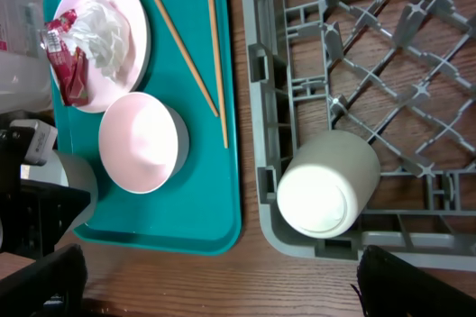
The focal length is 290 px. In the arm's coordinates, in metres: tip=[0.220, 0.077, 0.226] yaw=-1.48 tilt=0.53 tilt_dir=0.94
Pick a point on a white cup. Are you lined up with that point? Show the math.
White cup: pixel (326, 195)
Going straight down, the gripper lands at: (292, 190)
Offset right in the image ≈ 0.023 m
Offset up in the image ≈ -0.002 m
Image right, in the arm's axes = (cos(yaw), sin(yaw)) = (cos(-1.48), sin(-1.48)) = (0.091, -0.996)
Image up, in the arm's axes = (-sin(yaw), cos(yaw)) = (0.996, 0.091)
Move = offset right × image right + offset up × image up = 0.023 × (0.091, -0.996) + (-0.002) × (0.996, 0.091) = (0.000, -0.023) m
Goal = tip + move = (0.220, 0.077) + (0.000, -0.023) = (0.220, 0.054) m
Length of the move = √(0.000² + (-0.023)²) = 0.023 m
Lined up (within 0.02 m)? 0.023 ≥ 0.02, so no
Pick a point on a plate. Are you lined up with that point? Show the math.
Plate: pixel (120, 78)
Going straight down, the gripper lands at: (292, 190)
Offset right in the image ≈ -0.254 m
Offset up in the image ≈ 0.109 m
Image right, in the arm's axes = (cos(yaw), sin(yaw)) = (cos(-1.48), sin(-1.48)) = (0.091, -0.996)
Image up, in the arm's axes = (-sin(yaw), cos(yaw)) = (0.996, 0.091)
Move = offset right × image right + offset up × image up = -0.254 × (0.091, -0.996) + 0.109 × (0.996, 0.091) = (0.085, 0.263) m
Goal = tip + move = (0.220, 0.077) + (0.085, 0.263) = (0.305, 0.340) m
Length of the move = √(0.085² + 0.263²) = 0.276 m
Lined up (within 0.02 m)? 0.276 ≥ 0.02, so no
